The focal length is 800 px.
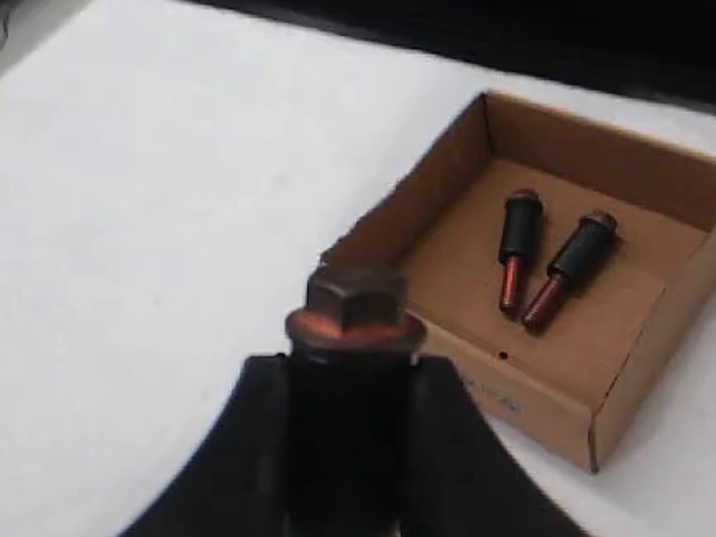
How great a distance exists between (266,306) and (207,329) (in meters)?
0.034

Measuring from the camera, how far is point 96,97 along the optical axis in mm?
605

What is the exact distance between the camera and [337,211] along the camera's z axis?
1.547 ft

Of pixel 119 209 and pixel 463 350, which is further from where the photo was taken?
pixel 119 209

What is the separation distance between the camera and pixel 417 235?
1.437 feet

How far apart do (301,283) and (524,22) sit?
25.8 cm

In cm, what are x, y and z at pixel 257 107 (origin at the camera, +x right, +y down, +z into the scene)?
(-7.0, -11.2, 55.0)

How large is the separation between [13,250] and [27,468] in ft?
0.533

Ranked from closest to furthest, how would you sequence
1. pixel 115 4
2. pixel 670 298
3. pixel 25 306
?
pixel 670 298 < pixel 25 306 < pixel 115 4

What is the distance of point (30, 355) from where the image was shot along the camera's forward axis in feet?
1.514

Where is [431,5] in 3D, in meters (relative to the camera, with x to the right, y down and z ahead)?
(0.056, -0.199, 0.597)

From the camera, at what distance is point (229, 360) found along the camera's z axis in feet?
1.395

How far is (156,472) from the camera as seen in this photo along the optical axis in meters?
0.396

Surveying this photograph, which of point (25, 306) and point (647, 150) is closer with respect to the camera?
point (647, 150)

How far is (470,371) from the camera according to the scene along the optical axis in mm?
357

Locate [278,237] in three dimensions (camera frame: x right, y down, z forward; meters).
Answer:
(-0.047, -0.018, 0.471)

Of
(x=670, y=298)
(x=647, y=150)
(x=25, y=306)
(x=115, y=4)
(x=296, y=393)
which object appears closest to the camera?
(x=296, y=393)

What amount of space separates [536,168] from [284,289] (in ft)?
0.513

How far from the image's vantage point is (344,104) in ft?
1.740

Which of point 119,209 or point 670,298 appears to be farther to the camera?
point 119,209

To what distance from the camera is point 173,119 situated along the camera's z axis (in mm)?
565

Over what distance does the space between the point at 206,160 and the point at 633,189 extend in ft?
0.886

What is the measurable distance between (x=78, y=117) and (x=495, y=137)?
323 mm
